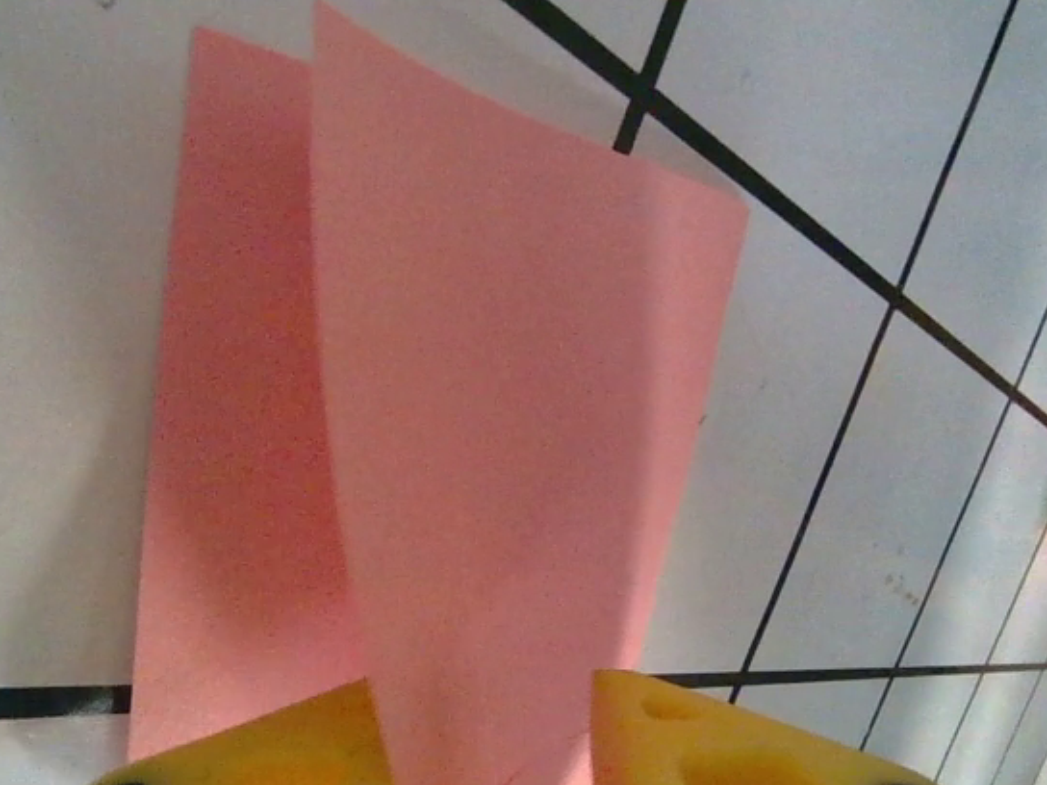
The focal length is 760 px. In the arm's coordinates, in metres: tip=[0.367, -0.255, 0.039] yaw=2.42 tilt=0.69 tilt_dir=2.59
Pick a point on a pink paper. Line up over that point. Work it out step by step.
Pink paper: at (526, 281)
Going straight down, the gripper lands at: (400, 610)
Error right in the picture ≈ 0.023 m
Error up in the picture ≈ 0.045 m
Picture right, in the arm's axes = (cos(yaw), sin(yaw)) = (cos(2.42), sin(2.42)) = (-0.751, 0.661)
Picture up, in the arm's axes = (-sin(yaw), cos(yaw)) = (-0.661, -0.751)
Move = error right · picture right + error up · picture up = 0.023 · (-0.751, 0.661) + 0.045 · (-0.661, -0.751) = (-0.047, -0.019) m
New position = tip + move = (0.367, -0.255) + (-0.047, -0.019) = (0.320, -0.274) m
Length of the move = √((-0.047)² + (-0.019)²) = 0.051 m
Already lined up (within 0.02 m)? 0.051 ≥ 0.02, so no
